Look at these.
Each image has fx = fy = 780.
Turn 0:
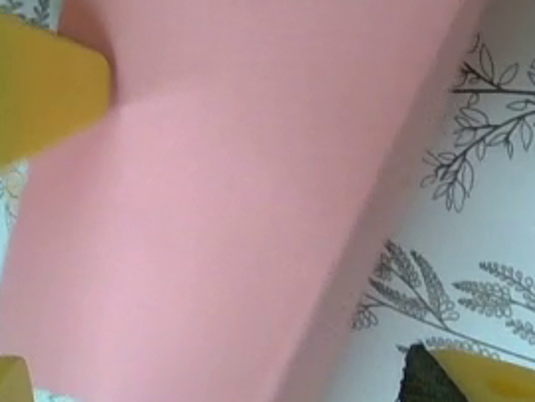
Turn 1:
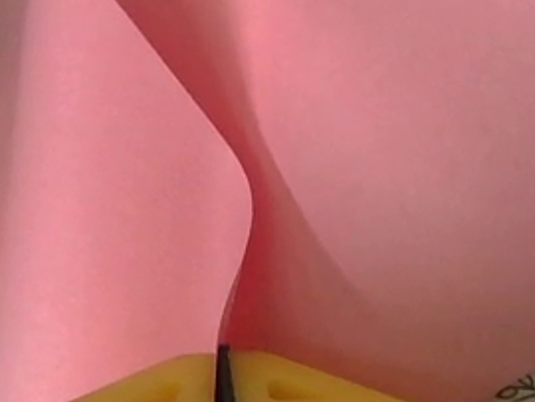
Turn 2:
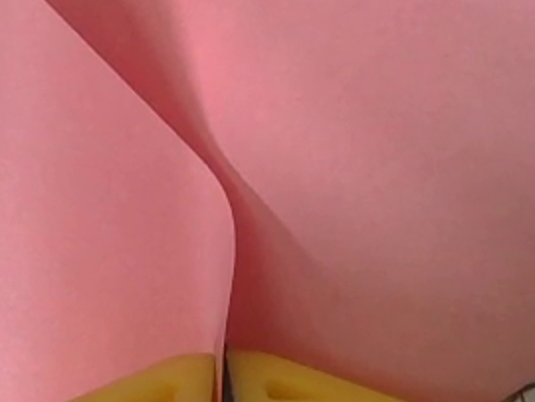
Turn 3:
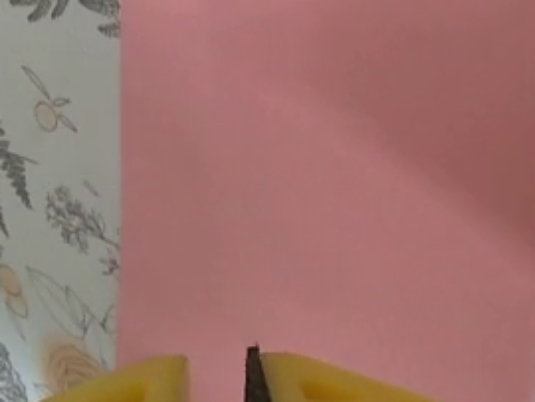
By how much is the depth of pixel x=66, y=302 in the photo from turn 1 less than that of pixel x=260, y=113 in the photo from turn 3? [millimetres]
27 millimetres

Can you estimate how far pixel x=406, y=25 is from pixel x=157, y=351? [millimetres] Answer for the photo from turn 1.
55 millimetres

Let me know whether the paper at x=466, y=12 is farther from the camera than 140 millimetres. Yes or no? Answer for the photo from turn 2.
no

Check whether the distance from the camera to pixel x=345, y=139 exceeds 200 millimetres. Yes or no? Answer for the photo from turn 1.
no

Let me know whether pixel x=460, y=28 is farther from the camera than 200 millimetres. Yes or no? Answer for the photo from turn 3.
no

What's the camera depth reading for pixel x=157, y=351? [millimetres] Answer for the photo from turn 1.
108 millimetres

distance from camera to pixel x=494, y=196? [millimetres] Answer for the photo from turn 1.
89 millimetres

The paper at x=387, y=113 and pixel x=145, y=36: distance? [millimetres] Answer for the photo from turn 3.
56 millimetres

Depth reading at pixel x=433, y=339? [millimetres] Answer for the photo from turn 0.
185 millimetres

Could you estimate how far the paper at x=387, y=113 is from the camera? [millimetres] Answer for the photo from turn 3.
122 millimetres

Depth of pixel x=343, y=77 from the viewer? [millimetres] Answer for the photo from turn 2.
89 millimetres

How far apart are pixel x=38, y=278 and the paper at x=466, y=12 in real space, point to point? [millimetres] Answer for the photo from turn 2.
65 millimetres

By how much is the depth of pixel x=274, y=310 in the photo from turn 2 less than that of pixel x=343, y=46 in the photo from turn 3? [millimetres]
27 millimetres

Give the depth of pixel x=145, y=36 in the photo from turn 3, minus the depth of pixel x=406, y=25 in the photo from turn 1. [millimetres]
60 millimetres

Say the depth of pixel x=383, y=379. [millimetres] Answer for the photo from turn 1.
97 millimetres

